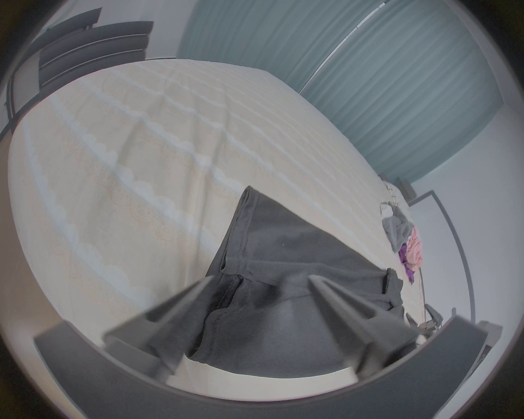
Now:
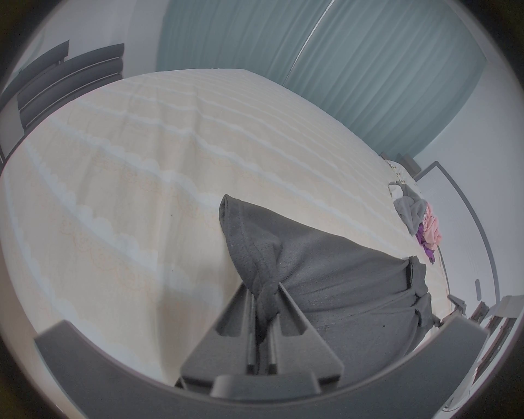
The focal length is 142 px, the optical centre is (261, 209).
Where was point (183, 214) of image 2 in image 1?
[214, 192]
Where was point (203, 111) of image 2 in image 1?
[231, 109]
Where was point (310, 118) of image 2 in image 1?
[320, 131]
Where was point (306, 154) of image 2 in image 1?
[311, 163]
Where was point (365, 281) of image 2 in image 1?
[345, 273]
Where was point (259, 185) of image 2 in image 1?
[272, 181]
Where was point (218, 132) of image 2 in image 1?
[243, 131]
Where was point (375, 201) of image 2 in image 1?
[365, 215]
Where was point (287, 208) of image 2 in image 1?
[291, 203]
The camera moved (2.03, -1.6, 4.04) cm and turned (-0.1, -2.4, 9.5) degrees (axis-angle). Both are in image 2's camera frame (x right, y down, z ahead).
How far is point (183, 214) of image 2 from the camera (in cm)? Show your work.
Match in image 1: (214, 192)
Lens distortion: too large to triangulate
Depth by eye ≈ 11.7 cm
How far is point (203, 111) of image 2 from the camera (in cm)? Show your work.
Match in image 1: (231, 109)
Lens distortion: too large to triangulate
Depth by eye ≈ 21.9 cm
